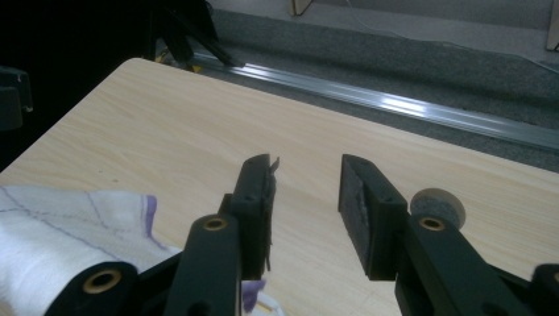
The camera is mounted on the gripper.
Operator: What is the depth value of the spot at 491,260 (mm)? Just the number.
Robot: 248
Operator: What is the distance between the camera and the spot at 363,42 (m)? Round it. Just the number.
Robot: 1.38
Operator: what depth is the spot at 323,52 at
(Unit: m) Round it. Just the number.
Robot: 1.39
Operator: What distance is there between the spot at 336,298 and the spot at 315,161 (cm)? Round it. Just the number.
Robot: 15
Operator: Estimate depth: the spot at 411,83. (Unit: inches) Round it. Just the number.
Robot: 47
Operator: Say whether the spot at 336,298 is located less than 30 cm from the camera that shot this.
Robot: yes
